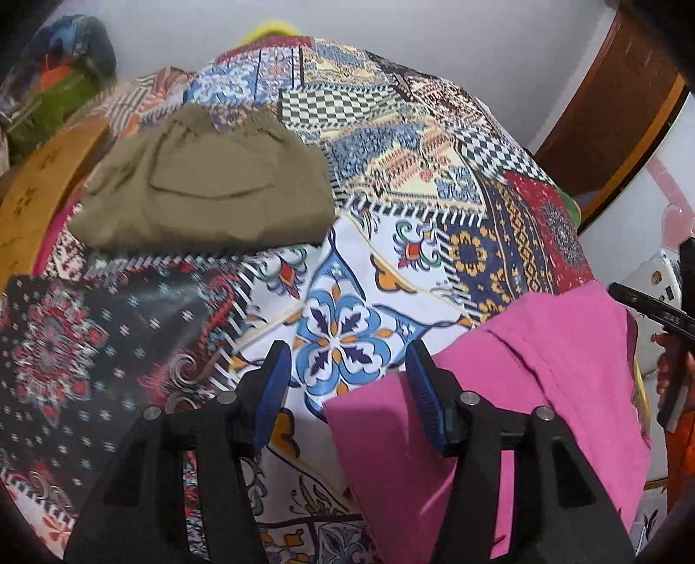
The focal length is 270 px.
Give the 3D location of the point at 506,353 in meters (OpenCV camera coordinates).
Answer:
(0.076, 0.036, 0.110)

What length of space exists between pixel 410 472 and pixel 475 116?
1.832 feet

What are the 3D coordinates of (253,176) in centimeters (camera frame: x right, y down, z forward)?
(-8.9, -9.6, 22.4)

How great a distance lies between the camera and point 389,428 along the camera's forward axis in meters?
0.090

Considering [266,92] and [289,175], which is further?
[266,92]

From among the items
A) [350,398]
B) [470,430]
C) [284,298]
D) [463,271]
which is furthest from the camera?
[463,271]

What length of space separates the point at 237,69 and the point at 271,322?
487 mm

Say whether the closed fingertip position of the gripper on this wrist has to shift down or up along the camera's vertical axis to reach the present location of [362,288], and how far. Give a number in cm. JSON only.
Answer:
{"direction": "up", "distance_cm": 2.9}

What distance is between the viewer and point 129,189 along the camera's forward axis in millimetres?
162

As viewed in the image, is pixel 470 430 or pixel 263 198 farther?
pixel 263 198

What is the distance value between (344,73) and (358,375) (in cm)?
51.9

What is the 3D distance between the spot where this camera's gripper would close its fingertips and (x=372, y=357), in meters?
0.025

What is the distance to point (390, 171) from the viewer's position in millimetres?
225

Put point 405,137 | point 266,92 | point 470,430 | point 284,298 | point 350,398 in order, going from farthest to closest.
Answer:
point 266,92
point 405,137
point 284,298
point 350,398
point 470,430

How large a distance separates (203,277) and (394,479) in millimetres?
151

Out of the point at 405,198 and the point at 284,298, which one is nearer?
the point at 284,298

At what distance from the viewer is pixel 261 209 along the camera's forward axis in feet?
0.666

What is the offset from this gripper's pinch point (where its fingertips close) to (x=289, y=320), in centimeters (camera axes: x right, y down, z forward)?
(-4.2, -0.6, 5.1)

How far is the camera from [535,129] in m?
1.573

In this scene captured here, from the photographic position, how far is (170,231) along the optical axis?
0.166 m

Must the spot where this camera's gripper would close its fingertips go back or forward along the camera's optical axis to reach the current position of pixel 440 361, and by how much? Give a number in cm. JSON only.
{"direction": "back", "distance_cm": 1.9}

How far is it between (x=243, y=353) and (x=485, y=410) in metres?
0.144

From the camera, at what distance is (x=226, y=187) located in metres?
0.206

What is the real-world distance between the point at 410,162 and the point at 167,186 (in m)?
0.225

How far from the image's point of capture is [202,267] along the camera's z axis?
0.161m

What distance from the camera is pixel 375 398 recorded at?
0.100 metres

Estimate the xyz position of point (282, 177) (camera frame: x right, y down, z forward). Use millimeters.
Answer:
(-62, -96, 231)
